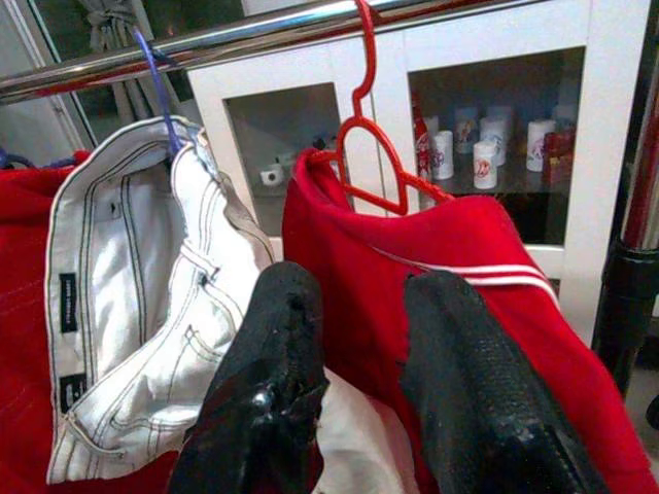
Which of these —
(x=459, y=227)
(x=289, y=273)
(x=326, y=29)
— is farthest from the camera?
(x=326, y=29)

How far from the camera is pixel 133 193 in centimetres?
36.8

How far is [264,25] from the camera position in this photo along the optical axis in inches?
9.51

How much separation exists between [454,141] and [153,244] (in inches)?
23.82

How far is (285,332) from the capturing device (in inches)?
2.79

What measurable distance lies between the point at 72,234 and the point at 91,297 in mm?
55

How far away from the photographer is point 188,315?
0.250 meters

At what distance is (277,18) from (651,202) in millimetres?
313

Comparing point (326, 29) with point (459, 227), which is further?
point (326, 29)

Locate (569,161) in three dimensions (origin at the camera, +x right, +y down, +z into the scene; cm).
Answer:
(38.8, -13.3, 66.8)

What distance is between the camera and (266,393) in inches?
2.39

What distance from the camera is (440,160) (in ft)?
2.615

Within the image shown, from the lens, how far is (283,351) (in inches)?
2.63

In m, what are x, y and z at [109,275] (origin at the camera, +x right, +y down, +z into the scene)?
(-0.191, 0.028, 0.355)

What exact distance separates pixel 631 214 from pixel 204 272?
1.132 feet

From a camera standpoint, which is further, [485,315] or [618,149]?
[618,149]

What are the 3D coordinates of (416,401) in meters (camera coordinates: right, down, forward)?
(0.017, 0.032, 0.082)

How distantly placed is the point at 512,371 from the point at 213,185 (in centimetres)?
25.7

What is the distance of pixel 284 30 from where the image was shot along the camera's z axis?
0.795 ft

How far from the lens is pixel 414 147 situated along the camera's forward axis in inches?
29.94

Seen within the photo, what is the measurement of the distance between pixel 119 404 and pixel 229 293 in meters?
0.093

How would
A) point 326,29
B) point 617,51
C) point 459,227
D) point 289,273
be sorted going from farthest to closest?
point 617,51 > point 326,29 > point 459,227 > point 289,273

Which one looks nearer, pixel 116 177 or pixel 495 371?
pixel 495 371
